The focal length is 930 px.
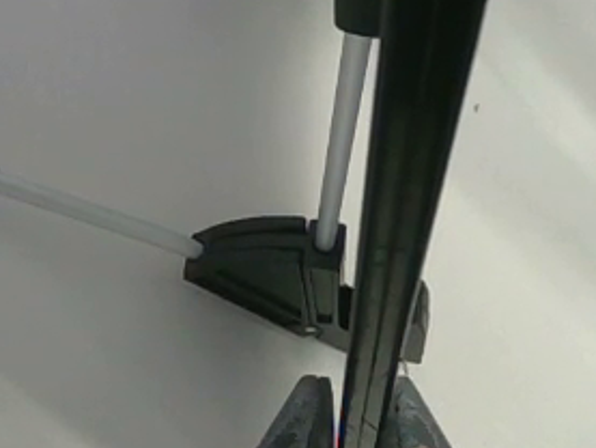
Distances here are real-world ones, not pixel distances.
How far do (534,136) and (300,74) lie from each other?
134 mm

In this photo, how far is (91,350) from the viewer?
8.74 inches

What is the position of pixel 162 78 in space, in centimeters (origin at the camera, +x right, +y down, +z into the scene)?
(-3.9, -4.2, 27.8)

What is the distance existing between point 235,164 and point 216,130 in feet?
0.039

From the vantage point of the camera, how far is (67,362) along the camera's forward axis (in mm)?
216

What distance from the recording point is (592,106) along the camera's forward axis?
0.454 m

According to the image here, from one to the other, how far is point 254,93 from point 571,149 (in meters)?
0.181

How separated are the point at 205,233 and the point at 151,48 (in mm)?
63

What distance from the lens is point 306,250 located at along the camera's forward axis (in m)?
0.260

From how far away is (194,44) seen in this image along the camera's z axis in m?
0.293

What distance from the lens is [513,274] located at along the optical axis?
0.344 metres

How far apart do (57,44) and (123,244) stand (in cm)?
6.0

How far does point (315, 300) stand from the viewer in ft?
0.858

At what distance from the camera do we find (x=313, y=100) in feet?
1.038

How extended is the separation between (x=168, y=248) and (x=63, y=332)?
0.131ft

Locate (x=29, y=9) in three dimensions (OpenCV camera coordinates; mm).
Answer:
(-71, -57, 259)

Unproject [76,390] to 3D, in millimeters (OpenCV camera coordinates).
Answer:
(-50, 38, 214)

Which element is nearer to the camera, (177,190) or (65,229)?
(65,229)

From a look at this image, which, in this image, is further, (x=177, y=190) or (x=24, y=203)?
(x=177, y=190)

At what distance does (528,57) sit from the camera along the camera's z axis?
0.432m
